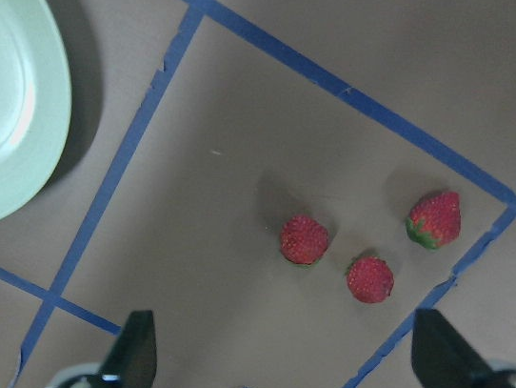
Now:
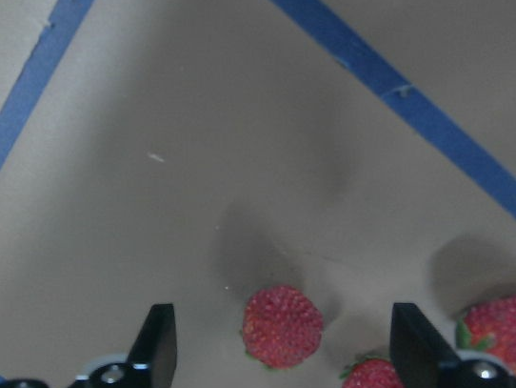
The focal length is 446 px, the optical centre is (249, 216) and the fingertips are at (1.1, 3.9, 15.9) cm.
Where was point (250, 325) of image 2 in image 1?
[285, 239]
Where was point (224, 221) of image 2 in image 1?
[260, 184]
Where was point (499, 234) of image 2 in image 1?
[418, 162]
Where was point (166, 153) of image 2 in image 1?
[221, 149]
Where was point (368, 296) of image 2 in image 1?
[352, 215]
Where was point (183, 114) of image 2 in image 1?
[230, 125]
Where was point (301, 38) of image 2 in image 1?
[290, 72]
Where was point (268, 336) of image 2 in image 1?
[298, 242]
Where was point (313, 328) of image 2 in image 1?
[322, 234]
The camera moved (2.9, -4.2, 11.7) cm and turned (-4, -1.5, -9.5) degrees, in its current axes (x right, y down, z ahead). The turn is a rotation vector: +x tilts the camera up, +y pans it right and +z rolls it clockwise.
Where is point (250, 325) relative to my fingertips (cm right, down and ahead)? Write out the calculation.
Same point in image 1: (285, 239)
Lens distortion: small
With the camera's turn undone = (285, 239) rotated by (4, 1.5, 9.5) degrees = (295, 215)
Parallax in y = 215 - 325 = -110 px
Pixels from centre = 215 - 216 = -1 px
Depth = (focal length × move down - pixels from centre × move ahead) / parallax = (446 × (-4.2) - (-1) × 11.7) / (-110) = (-1873.2 - (-11.7)) / (-110) = -1861.5 / (-110) = 16.9 cm
Right of the camera = (x - centre x) × depth / focal length = (250 - 249) × 16.9 / 446 = 0.0 cm
Down from the camera = (y - centre y) × depth / focal length = (325 - 216) × 16.9 / 446 = 4.1 cm
From the fingertips = (right, down, depth) - fingertips = (0.0, 4.1, 16.9) - (1.1, 3.9, 15.9) = (-1.1, 0.2, 1.0) cm
Between the fingers? maybe
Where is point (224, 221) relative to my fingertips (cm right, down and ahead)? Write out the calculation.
Same point in image 1: (260, 184)
Lens distortion: small
With the camera's turn undone = (260, 184) rotated by (4, 1.5, 9.5) degrees = (280, 156)
Parallax in y = 156 - 221 = -65 px
Pixels from centre = 156 - 216 = -60 px
Depth = (focal length × move down - pixels from centre × move ahead) / parallax = (446 × (-4.2) - (-60) × 11.7) / (-65) = (-1873.2 - (-702)) / (-65) = -1171.2 / (-65) = 18.0 cm
Right of the camera = (x - centre x) × depth / focal length = (224 - 249) × 18.0 / 446 = -1.0 cm
Down from the camera = (y - centre y) × depth / focal length = (221 - 216) × 18.0 / 446 = 0.2 cm
From the fingertips = (right, down, depth) - fingertips = (-1.0, 0.2, 18.0) - (1.1, 3.9, 15.9) = (-2.1, -3.7, 2.1) cm
Between the fingers? no
